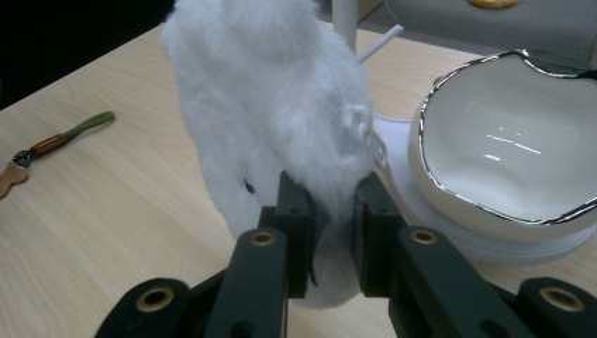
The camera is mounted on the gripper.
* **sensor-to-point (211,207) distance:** 0.300 meters
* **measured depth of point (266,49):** 0.086 meters
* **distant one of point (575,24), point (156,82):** point (575,24)
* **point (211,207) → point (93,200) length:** 0.136 meters
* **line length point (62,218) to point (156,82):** 0.237 meters
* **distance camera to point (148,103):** 0.428 meters
